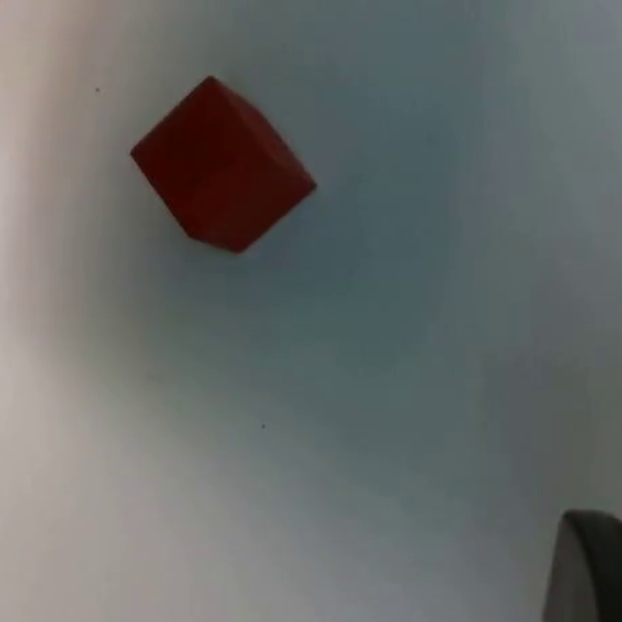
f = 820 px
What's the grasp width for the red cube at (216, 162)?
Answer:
61 millimetres
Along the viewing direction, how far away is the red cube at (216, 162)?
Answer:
347 millimetres
